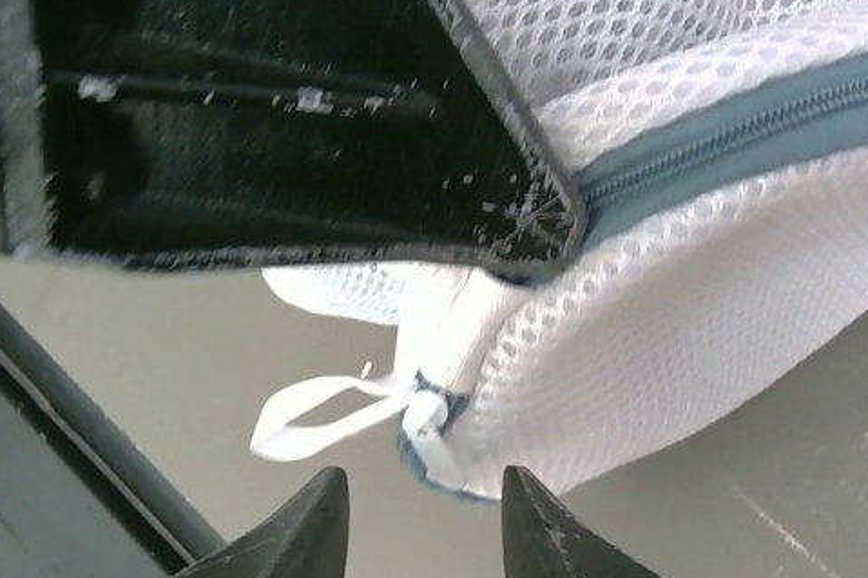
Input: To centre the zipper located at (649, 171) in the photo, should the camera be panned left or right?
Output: right
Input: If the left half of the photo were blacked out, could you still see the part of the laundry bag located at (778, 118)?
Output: yes
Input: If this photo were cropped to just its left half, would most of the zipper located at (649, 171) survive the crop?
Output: no
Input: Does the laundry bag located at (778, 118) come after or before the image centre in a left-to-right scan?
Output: after
